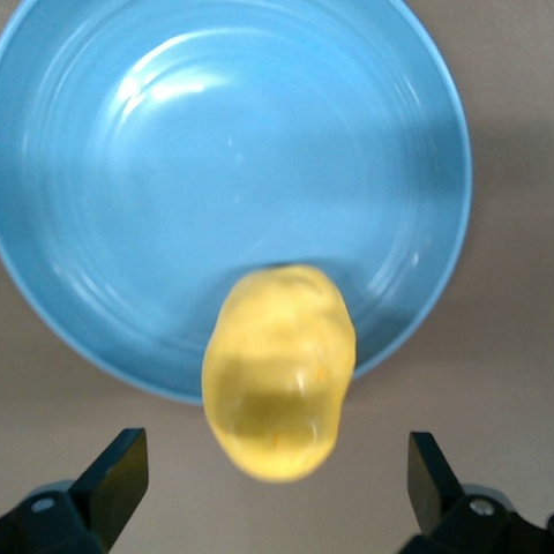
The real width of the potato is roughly 0.063 m.
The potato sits 0.175 m from the camera.
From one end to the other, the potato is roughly 0.093 m.
